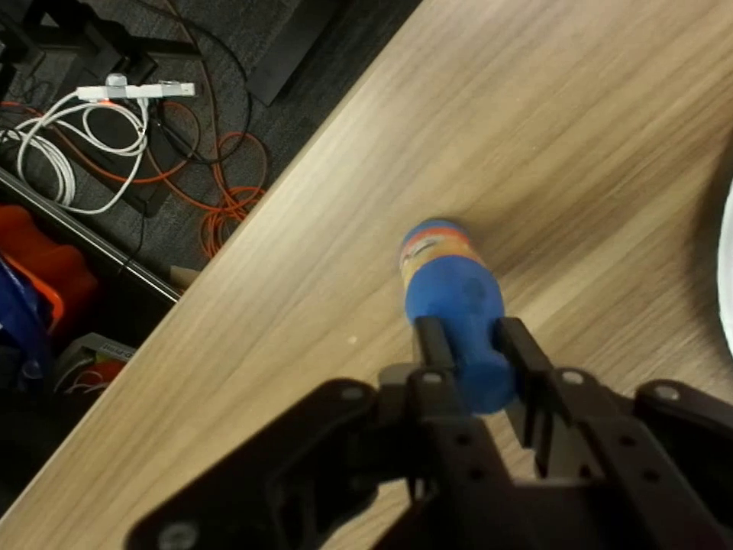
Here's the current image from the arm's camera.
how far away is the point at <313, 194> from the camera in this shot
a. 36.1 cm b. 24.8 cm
b
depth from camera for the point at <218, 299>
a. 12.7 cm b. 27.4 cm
b
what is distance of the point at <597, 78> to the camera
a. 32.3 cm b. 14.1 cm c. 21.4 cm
c
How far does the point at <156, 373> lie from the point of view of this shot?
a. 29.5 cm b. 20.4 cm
a
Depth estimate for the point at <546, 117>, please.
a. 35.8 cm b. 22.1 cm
b
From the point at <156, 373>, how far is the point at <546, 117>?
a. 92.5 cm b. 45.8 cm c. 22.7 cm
c
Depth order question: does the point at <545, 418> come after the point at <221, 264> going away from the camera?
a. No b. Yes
a
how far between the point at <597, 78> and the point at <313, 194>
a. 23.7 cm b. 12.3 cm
b
